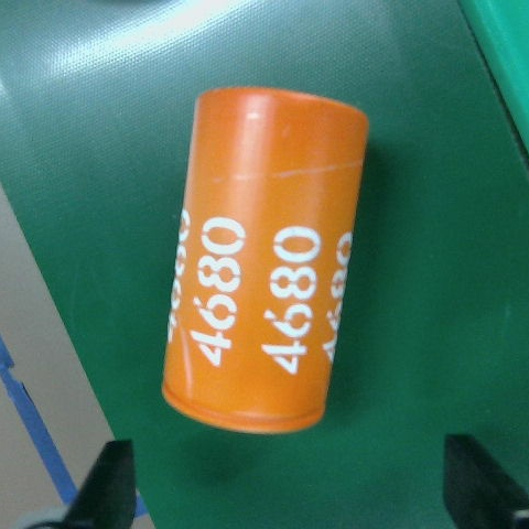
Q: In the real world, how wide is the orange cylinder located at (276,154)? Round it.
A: Somewhere near 4 centimetres.
